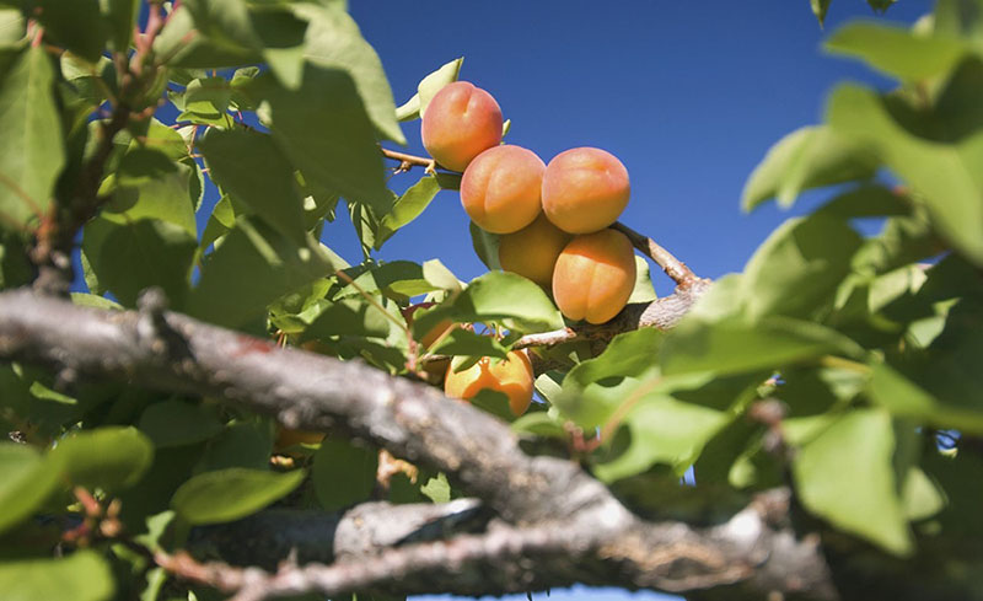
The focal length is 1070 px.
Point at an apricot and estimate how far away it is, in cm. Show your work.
Position in the image: (595, 275)
Edges: (573, 318), (617, 231)
Size in the image = √((617 - 573)² + (318 - 231)²) = 97 px
True size ≈ 4.7 cm
Depth = focal length × true size / size in the image = 1070 × 4.7 / 97 = 51.8 cm
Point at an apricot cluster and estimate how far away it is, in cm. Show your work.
Position in the image: (535, 214)
Edges: (458, 81), (596, 322)
Size in the image = √((596 - 458)² + (322 - 81)²) = 278 px
True size ≈ 13.5 cm
Depth = focal length × true size / size in the image = 1070 × 13.5 / 278 = 52.0 cm
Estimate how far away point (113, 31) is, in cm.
34.4
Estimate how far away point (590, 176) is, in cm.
50.1
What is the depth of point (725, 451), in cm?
33.1
